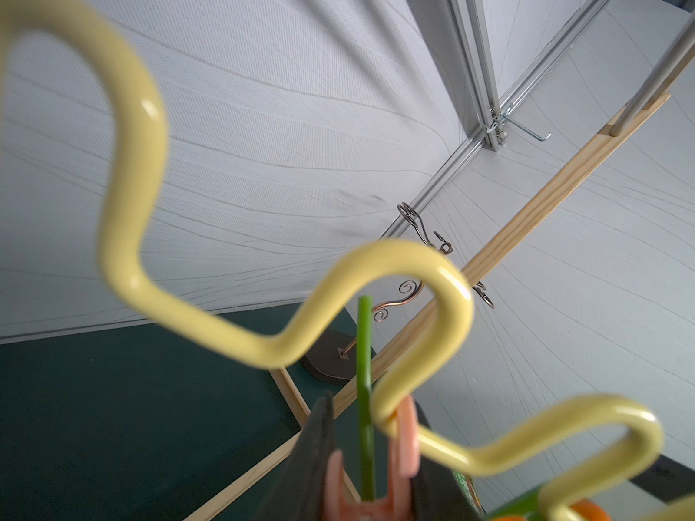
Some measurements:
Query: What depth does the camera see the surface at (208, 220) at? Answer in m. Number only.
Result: 0.412
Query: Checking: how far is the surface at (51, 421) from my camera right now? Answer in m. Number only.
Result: 0.317
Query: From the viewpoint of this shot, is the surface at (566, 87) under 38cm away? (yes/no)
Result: no
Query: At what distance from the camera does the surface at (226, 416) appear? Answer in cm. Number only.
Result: 42.6
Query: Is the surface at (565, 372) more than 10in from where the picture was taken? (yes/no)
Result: yes
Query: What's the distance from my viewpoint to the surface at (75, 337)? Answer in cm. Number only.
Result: 37.8
